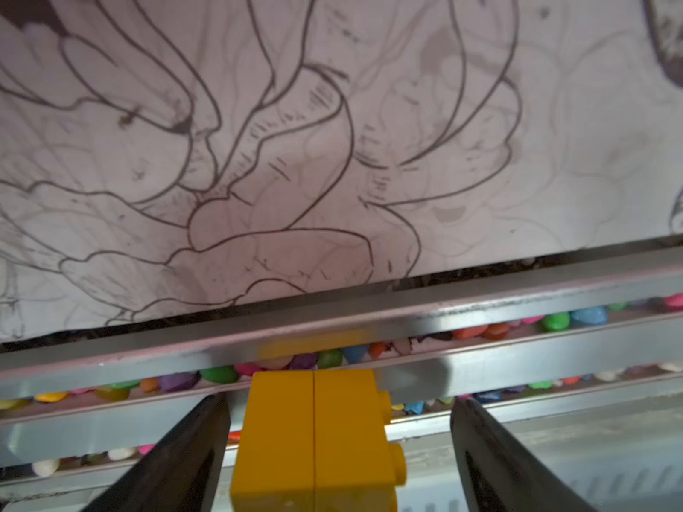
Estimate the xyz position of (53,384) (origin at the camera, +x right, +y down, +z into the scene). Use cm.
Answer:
(-8.9, 3.7, 9.0)

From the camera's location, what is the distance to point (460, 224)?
0.078m

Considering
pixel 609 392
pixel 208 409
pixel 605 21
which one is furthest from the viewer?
pixel 609 392

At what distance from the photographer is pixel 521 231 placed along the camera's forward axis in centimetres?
8.0

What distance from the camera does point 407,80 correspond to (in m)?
0.062

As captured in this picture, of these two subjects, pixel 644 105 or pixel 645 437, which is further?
pixel 645 437

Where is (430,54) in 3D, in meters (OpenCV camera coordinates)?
(0.019, -0.040, 0.060)

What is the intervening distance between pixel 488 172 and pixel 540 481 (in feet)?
0.224

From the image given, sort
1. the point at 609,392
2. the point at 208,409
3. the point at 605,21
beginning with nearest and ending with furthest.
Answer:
the point at 605,21, the point at 208,409, the point at 609,392

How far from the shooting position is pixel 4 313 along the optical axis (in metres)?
0.080

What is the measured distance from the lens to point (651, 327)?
9.9 centimetres

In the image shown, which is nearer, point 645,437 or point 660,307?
point 660,307

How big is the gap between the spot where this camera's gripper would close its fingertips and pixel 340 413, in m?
0.019

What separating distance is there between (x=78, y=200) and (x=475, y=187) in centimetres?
9.7

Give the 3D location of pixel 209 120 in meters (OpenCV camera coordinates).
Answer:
(-0.029, -0.028, 0.063)

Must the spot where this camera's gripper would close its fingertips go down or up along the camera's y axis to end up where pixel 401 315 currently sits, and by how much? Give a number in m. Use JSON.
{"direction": "up", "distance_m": 0.032}

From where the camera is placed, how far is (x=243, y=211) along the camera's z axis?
0.237ft

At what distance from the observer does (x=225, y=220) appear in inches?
2.87

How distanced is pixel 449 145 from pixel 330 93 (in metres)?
0.030

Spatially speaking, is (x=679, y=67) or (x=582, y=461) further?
(x=582, y=461)

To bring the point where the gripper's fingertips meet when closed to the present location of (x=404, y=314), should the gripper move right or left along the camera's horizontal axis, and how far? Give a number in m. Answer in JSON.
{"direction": "right", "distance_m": 0.019}

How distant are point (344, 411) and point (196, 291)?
52 millimetres

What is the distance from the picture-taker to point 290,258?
0.079m

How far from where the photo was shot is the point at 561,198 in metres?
0.076

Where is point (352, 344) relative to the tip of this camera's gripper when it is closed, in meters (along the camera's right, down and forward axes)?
(0.003, -0.023, -0.005)

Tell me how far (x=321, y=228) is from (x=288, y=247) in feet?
0.033

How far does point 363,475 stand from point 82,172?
0.302ft
